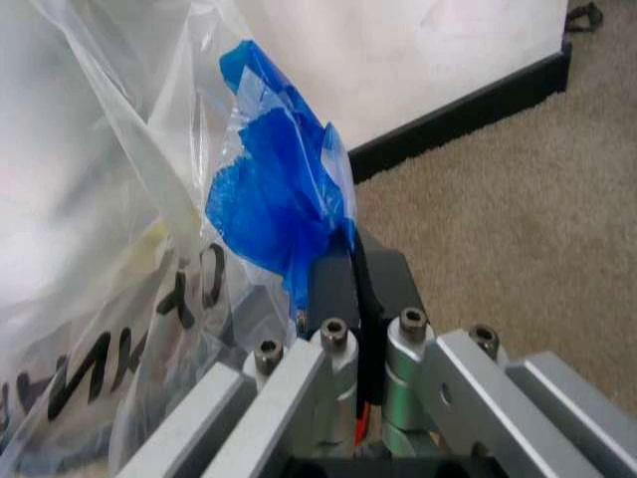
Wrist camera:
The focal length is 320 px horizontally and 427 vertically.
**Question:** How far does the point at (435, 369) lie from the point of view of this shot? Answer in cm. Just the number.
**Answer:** 7.7

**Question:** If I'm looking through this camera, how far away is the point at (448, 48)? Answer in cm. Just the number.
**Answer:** 43.6

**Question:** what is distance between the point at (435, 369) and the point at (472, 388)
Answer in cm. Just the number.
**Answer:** 1.3

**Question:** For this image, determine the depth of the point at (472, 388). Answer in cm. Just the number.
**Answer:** 6.5

